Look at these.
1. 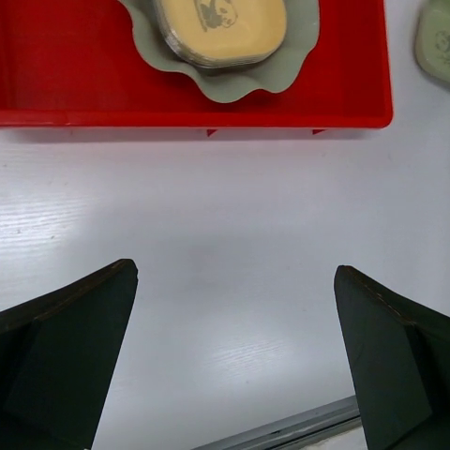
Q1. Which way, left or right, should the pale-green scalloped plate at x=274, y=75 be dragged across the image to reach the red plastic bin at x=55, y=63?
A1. Left.

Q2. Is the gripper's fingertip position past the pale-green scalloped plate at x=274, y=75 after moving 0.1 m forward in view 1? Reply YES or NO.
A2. NO.

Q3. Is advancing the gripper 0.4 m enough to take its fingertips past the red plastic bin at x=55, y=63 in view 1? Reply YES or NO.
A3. YES.

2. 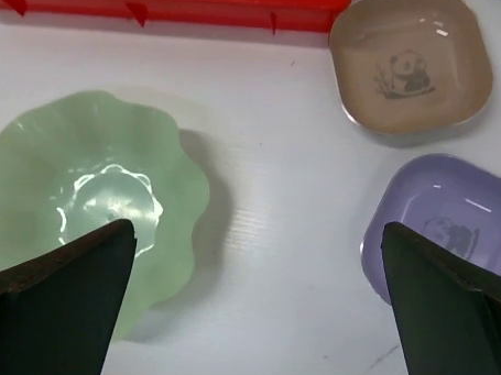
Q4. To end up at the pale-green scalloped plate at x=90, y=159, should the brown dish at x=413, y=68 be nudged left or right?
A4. Left.

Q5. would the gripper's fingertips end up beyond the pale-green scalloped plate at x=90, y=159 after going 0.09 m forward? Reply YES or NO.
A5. NO.

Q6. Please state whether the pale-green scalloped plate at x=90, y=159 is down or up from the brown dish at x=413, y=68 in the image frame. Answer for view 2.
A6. Down.

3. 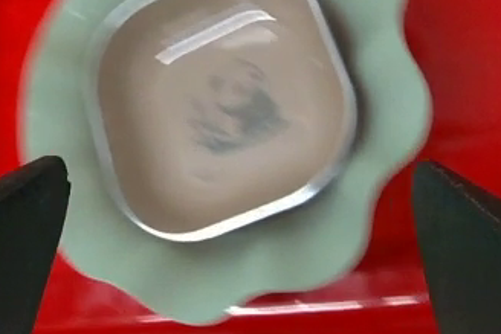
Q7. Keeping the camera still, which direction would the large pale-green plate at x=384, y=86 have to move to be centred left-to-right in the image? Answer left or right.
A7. Left.

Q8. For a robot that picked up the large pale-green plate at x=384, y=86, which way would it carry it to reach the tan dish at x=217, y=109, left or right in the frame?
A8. Left.

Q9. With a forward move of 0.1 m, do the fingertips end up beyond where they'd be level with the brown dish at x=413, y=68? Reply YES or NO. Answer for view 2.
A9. NO.

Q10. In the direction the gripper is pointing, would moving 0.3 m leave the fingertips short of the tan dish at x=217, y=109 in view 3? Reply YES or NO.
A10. NO.

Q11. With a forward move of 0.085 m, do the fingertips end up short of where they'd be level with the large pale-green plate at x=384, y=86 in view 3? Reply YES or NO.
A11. YES.

